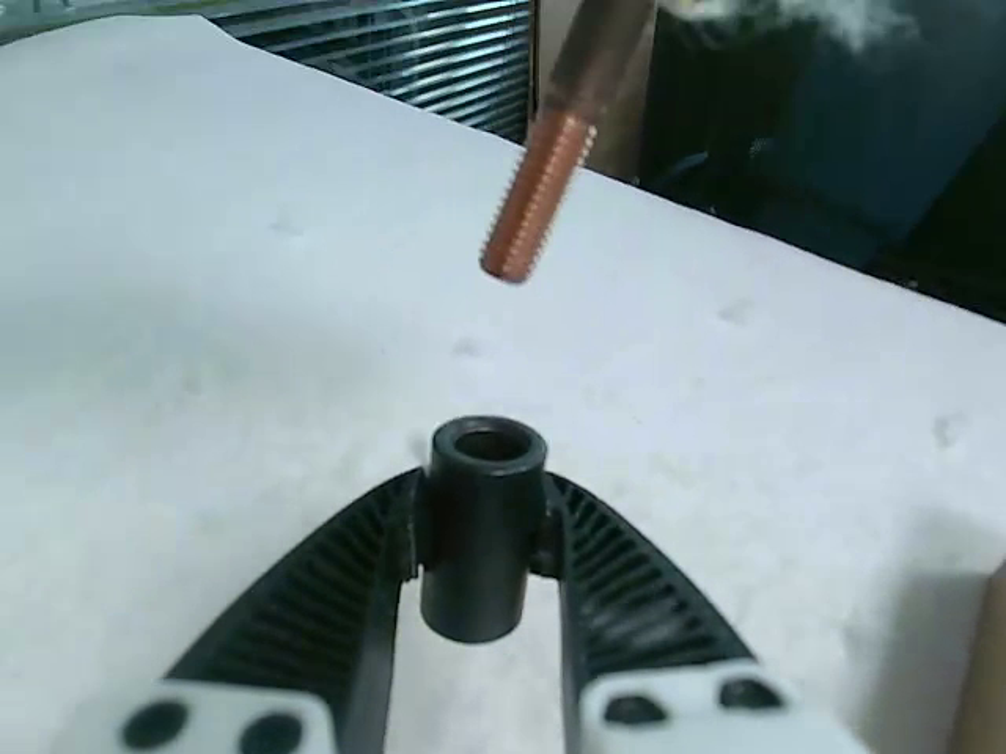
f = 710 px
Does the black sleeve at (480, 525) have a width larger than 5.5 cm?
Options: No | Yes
No
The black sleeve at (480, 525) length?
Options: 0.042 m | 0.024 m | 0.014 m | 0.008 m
0.042 m
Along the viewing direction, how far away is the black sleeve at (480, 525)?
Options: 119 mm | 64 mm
119 mm
